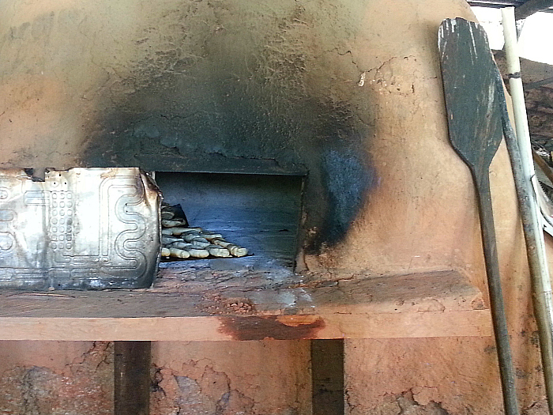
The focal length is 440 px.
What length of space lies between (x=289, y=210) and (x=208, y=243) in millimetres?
462

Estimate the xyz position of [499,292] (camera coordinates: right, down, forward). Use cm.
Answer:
(57, 22, 112)

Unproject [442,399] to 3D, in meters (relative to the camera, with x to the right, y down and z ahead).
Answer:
(0.47, 0.55, 1.24)

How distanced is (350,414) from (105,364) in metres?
0.74

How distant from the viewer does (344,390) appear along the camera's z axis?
123 centimetres

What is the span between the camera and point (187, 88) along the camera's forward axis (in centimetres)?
115

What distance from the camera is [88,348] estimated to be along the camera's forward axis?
1300mm

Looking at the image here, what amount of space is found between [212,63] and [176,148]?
25 cm

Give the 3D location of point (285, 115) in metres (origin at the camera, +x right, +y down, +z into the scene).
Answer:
(0.02, -0.25, 1.16)

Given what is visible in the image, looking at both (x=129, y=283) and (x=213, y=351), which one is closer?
(x=129, y=283)

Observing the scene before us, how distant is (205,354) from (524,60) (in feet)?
11.1

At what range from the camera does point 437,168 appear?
44.8 inches

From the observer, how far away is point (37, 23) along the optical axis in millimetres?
1154

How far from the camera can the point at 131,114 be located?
113cm

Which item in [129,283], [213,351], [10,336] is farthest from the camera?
[213,351]

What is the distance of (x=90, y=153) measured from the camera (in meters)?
1.11

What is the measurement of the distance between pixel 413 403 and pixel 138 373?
0.79 meters

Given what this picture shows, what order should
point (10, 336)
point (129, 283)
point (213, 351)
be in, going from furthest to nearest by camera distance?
point (213, 351) > point (129, 283) > point (10, 336)

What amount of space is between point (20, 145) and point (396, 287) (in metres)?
1.00

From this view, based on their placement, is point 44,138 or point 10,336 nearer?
point 10,336

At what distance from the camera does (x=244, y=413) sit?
1.32m

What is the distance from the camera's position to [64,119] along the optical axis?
1108 mm

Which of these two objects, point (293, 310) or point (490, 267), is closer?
point (293, 310)
